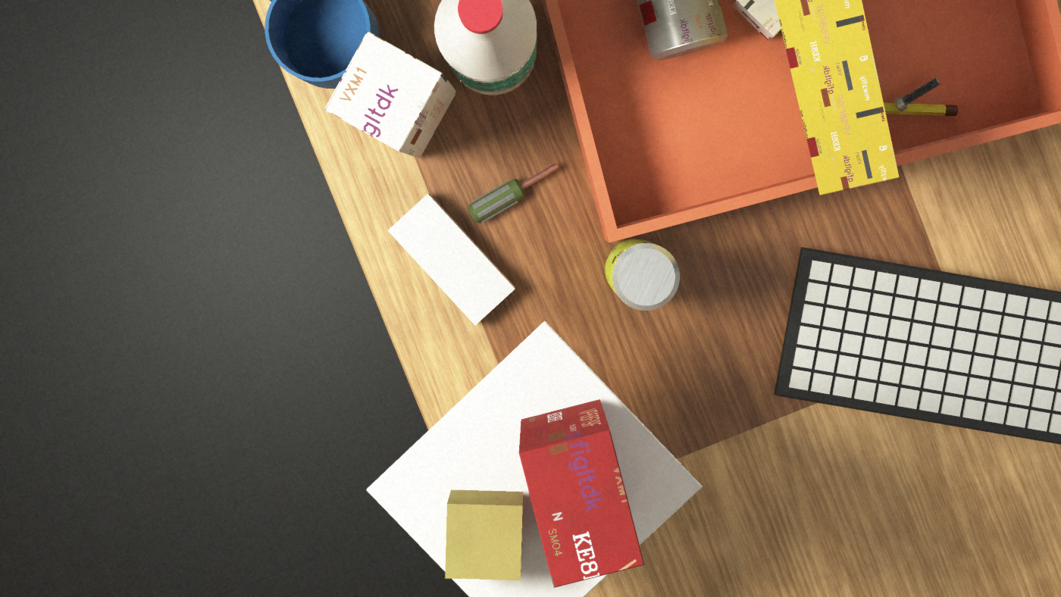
camera range to the screwdriver at (x=504, y=196) (metres): 1.3
the block at (x=483, y=535) depth (from camera) (metres): 1.1
depth reading for point (x=402, y=501) (metres): 1.2
camera-to-point (x=1025, y=4) distance (metres): 1.3
